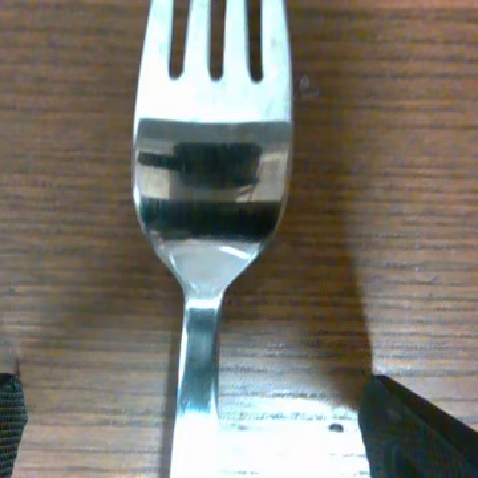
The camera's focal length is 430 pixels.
Straight-line range from the fingertips to the metal fork: 5.8 cm.
The separation between the fingertips and the shiny utensil handle located at column 195, row 425 measures 0.8 cm.
